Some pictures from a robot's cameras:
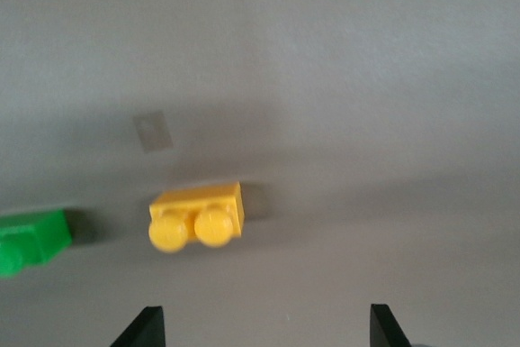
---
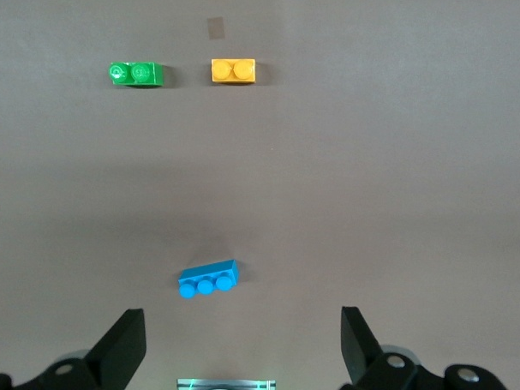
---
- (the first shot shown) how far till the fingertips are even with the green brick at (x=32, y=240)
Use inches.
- about 3.7 in
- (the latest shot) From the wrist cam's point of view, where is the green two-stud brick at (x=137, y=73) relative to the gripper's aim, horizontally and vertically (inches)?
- left 6.8 in, up 7.8 in
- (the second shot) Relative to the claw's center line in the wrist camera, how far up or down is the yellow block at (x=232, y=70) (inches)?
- up 8.0 in
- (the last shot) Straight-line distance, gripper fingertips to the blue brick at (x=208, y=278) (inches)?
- about 16.6 in
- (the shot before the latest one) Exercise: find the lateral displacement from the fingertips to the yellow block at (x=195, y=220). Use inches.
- left 2.3 in
